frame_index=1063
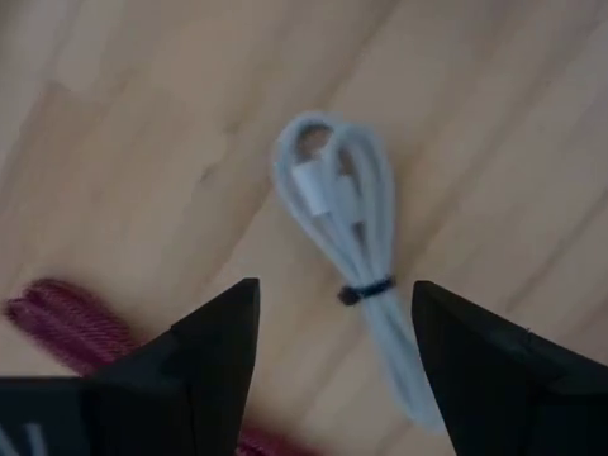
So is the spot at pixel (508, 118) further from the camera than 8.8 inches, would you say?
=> no
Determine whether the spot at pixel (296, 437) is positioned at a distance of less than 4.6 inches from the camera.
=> no
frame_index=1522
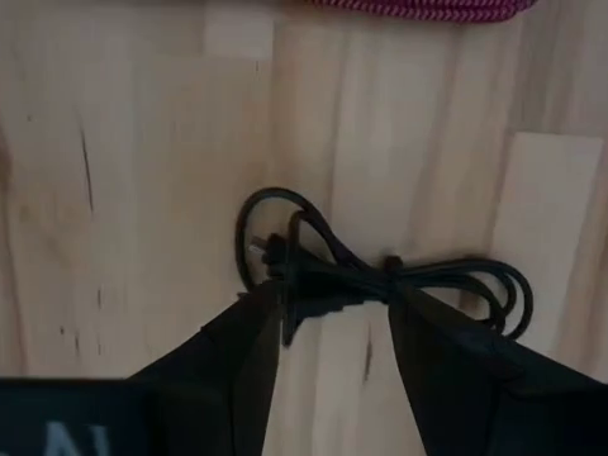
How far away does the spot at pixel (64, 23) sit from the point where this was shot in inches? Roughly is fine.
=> 5 inches
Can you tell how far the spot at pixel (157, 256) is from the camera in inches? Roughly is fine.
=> 6 inches
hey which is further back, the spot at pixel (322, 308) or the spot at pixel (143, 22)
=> the spot at pixel (322, 308)
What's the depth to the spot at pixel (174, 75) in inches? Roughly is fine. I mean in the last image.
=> 5 inches
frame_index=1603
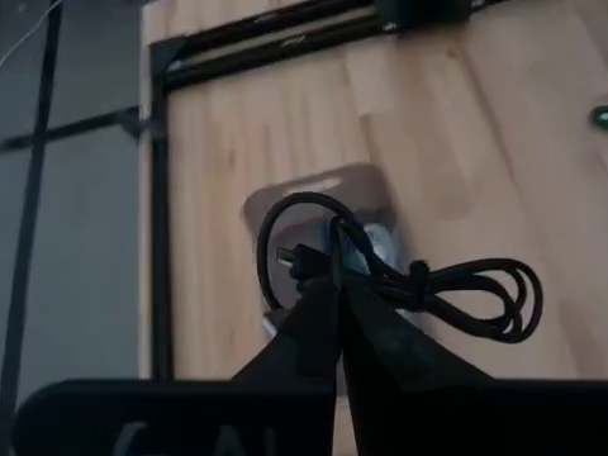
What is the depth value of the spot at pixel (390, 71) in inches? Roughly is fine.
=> 20 inches
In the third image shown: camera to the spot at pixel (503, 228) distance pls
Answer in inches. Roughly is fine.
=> 16 inches
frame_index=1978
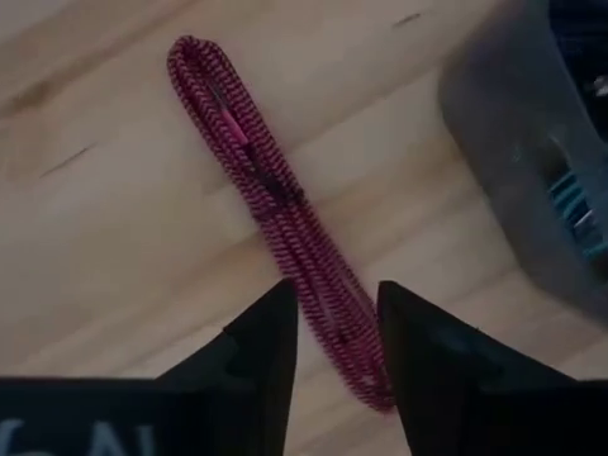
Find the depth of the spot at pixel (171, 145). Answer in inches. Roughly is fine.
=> 7 inches
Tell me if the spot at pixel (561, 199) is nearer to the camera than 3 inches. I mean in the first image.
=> no
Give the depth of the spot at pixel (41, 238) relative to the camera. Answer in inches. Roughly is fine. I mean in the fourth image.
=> 7 inches
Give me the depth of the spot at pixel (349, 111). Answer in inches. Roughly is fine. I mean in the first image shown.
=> 6 inches
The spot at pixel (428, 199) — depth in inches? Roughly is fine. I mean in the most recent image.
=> 7 inches
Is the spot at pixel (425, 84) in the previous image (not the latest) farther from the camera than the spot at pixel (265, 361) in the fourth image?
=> yes
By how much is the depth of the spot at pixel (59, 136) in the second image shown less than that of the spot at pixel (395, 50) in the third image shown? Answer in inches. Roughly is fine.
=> 15 inches
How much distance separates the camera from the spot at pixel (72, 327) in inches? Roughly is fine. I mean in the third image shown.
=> 57 inches
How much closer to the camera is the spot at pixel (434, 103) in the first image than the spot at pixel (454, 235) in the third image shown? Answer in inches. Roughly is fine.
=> 11 inches
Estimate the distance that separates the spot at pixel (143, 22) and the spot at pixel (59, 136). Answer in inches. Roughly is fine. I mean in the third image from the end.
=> 2 inches
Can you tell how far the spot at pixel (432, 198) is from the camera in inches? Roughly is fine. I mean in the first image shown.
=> 6 inches
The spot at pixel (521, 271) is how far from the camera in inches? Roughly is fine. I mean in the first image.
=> 6 inches
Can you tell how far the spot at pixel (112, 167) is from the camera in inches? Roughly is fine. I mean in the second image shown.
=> 6 inches
